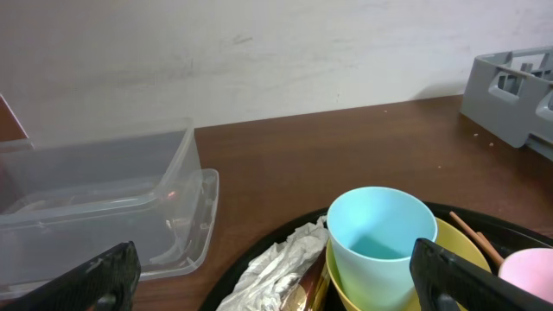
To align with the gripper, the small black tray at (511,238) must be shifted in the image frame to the left.
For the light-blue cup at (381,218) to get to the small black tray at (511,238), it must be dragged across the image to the right.
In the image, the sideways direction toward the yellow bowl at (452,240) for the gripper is right.
